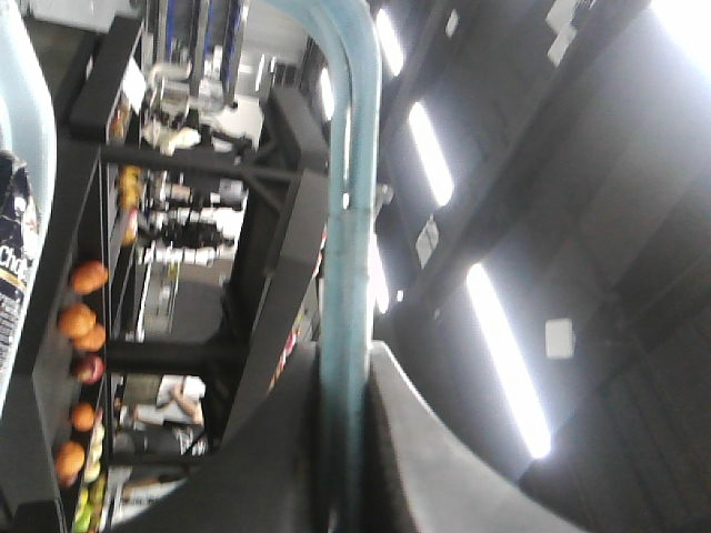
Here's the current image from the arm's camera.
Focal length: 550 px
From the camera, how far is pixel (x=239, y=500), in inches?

2.5

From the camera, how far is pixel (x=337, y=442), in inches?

3.7

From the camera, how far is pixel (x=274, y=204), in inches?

66.6

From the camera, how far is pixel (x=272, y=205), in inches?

66.4

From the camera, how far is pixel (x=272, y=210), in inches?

66.6

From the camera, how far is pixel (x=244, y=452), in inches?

2.9

